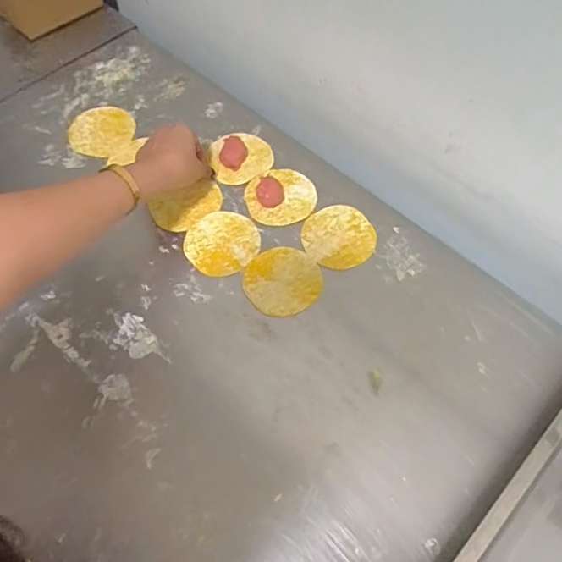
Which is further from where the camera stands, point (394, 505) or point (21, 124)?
point (21, 124)

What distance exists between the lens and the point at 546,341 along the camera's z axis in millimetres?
531

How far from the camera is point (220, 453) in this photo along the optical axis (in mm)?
462

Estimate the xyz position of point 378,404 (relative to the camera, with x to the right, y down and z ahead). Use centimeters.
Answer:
(9.5, 12.0, 49.0)

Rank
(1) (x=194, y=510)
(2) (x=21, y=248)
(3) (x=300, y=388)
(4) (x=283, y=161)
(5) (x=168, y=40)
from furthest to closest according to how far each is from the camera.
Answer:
(5) (x=168, y=40) > (4) (x=283, y=161) > (3) (x=300, y=388) > (1) (x=194, y=510) > (2) (x=21, y=248)

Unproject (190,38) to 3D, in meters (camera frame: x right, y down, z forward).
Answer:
(-0.161, -0.432, 0.898)

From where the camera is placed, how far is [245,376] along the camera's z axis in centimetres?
49.3

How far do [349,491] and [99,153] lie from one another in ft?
1.602

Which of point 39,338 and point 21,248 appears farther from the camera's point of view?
point 39,338

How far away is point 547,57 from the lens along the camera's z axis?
516 mm

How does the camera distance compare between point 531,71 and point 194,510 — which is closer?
point 194,510

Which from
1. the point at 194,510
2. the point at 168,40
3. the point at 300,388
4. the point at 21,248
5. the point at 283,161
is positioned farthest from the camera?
the point at 168,40

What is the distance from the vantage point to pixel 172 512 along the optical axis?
0.438 m

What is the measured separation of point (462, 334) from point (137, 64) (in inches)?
21.38

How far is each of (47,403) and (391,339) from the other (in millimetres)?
345

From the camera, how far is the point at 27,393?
48.6 cm

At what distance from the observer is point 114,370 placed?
0.501 meters

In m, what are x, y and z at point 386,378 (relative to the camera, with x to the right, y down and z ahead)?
(0.105, 0.097, 0.501)

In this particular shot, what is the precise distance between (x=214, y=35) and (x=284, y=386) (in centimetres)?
70.7

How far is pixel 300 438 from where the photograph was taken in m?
0.468

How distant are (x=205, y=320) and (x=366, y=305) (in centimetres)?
17.1

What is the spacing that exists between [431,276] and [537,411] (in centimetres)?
17.2

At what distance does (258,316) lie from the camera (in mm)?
528
